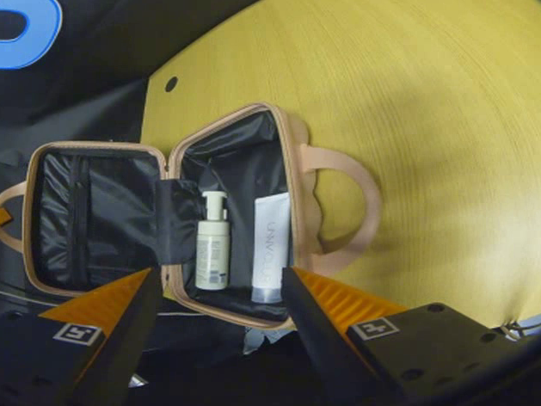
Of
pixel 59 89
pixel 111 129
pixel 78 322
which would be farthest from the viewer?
pixel 111 129

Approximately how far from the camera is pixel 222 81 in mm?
471

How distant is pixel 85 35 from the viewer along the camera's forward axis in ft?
1.152

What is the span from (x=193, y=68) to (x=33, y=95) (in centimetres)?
42.4

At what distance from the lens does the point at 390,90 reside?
27.9cm

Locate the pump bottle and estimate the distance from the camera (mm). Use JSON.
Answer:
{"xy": [212, 242], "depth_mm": 375}

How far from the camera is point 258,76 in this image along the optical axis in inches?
16.29

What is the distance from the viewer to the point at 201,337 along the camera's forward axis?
82.0cm

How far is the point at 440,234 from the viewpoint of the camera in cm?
23.3

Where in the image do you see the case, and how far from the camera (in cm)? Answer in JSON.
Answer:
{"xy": [297, 160], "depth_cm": 28.1}

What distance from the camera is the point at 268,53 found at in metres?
0.404

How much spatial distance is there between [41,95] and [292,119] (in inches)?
24.63

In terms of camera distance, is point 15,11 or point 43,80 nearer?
point 15,11

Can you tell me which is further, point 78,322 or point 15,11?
point 15,11

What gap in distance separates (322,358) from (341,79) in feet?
1.146

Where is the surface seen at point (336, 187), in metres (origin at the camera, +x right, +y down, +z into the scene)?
(0.078, -0.019, 0.313)

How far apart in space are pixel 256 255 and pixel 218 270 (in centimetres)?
7.2

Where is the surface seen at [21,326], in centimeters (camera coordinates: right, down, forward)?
(-8.0, 5.3, 5.4)

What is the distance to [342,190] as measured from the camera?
309mm
